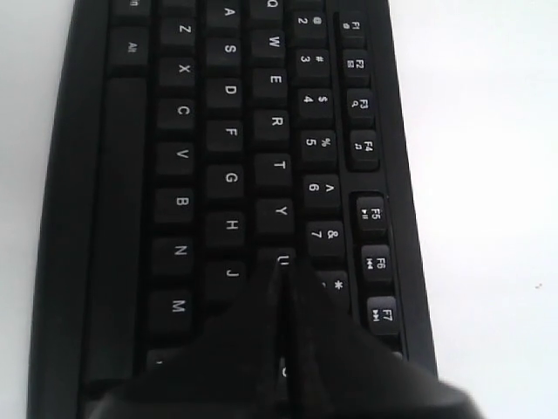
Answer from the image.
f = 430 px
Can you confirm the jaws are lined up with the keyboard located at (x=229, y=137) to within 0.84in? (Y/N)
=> N.
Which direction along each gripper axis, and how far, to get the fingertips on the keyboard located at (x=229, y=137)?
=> Go 2.0cm left, 3.4cm up and 6.7cm forward.
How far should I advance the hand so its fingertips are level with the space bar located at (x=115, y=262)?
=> Around 3.6cm forward.
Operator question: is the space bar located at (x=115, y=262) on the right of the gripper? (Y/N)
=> N.
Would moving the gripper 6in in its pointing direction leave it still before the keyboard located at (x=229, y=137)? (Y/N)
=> N.
